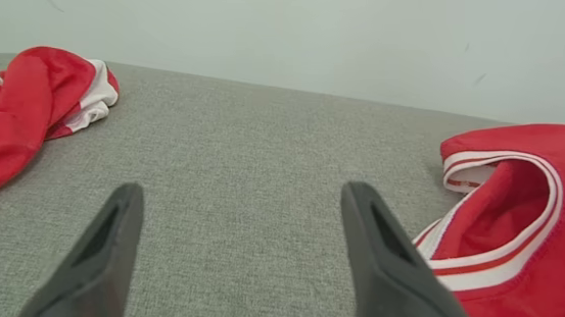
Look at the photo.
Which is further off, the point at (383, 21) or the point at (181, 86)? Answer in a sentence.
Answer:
Ranking the point at (383, 21) and the point at (181, 86) by depth, the farther comes out as the point at (383, 21).
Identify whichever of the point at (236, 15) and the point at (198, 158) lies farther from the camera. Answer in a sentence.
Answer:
Of the point at (236, 15) and the point at (198, 158), the more remote from the camera is the point at (236, 15).
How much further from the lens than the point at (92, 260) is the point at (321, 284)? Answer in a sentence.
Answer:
The additional distance from the camera to the point at (321, 284), beyond the point at (92, 260), is 160 millimeters.
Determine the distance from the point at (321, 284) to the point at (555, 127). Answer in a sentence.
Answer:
The actual distance between the point at (321, 284) and the point at (555, 127) is close to 209 millimeters.
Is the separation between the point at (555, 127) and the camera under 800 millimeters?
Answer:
yes
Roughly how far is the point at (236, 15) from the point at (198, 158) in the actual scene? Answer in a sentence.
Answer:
In the real scene, the point at (236, 15) and the point at (198, 158) are separated by 347 millimeters, point to point.
